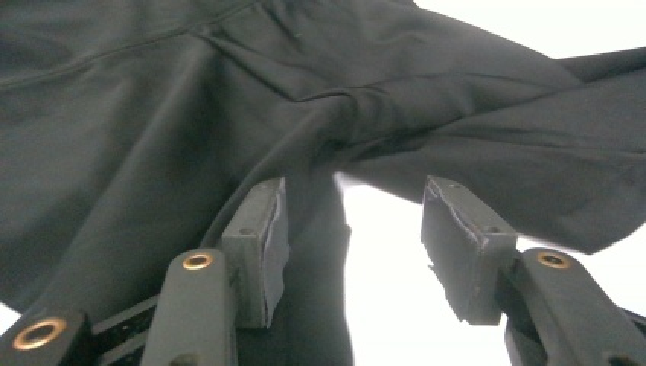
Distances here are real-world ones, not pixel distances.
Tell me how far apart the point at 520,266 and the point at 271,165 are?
0.093 meters

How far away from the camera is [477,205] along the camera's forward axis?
8.0 cm

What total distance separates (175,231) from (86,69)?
12.3 cm

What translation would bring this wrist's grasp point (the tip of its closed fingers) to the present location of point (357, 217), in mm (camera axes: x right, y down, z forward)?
(6, 8, 33)

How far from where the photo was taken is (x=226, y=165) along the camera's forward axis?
139 mm

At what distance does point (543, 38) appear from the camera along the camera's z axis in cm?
27.3

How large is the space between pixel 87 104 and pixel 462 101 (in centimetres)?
18.8

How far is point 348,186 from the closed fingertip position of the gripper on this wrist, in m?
0.038

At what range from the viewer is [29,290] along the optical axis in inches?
3.63

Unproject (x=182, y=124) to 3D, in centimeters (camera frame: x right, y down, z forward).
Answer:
(-5.7, -2.4, 13.4)

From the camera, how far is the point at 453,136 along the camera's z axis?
0.175 meters

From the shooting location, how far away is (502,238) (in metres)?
0.068

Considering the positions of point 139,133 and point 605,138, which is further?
point 605,138

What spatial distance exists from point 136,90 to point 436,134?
154 millimetres

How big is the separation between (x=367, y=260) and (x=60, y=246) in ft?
0.354

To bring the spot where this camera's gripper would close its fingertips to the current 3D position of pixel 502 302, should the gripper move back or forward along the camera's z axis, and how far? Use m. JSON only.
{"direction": "back", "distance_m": 0.045}

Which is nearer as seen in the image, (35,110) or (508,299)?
(508,299)

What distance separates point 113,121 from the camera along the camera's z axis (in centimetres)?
13.4

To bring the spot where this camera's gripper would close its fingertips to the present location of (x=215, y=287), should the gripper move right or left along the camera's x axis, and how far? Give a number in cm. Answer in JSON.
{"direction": "left", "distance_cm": 2.9}

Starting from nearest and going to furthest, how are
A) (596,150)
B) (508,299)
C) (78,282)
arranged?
(508,299) < (78,282) < (596,150)

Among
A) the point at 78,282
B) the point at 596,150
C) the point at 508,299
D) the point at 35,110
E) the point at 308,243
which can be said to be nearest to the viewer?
the point at 508,299

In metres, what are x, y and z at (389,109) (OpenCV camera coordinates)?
(0.034, -0.038, 0.172)

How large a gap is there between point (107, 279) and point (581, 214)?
198mm

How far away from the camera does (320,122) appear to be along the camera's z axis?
6.07 inches

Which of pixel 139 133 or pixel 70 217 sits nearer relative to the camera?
pixel 70 217

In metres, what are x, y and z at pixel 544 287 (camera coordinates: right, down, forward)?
(0.038, 0.018, 0.057)

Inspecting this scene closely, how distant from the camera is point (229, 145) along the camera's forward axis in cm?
14.7
